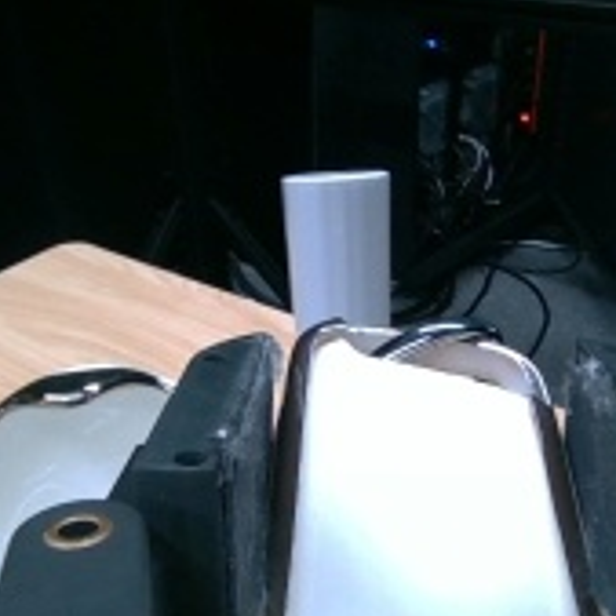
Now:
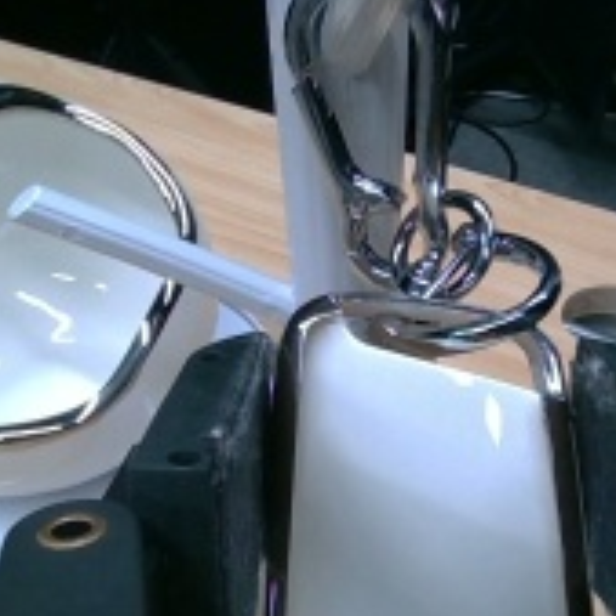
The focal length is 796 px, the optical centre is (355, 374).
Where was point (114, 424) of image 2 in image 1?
out of view
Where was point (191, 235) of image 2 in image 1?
hidden
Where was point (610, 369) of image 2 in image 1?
on the gripper
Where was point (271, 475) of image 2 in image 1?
on the gripper
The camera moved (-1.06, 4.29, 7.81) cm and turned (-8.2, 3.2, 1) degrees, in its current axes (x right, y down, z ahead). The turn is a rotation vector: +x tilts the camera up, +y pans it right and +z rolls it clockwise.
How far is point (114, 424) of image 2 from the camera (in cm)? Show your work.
Match in image 1: out of view, so can't triangulate
Depth ≈ 23.9 cm
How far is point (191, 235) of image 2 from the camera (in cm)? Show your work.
Match in image 1: hidden, so can't triangulate
Depth ≈ 24.9 cm
